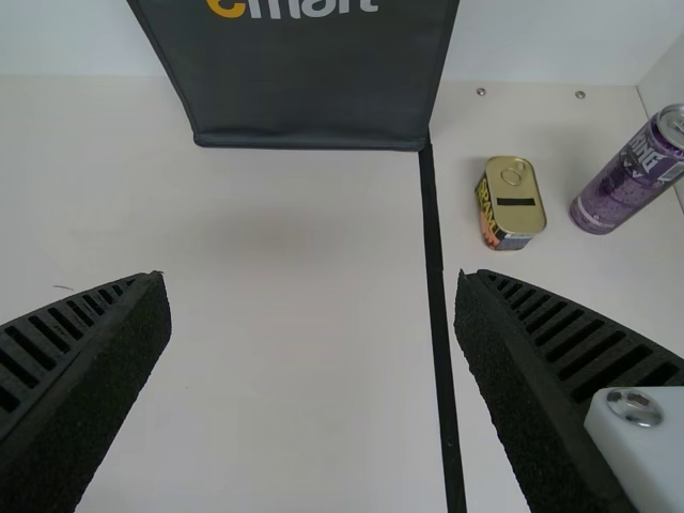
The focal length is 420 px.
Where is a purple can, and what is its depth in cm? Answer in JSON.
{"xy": [631, 176], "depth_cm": 41.0}
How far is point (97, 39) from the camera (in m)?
0.544
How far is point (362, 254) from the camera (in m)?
0.477
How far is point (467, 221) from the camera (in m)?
0.497
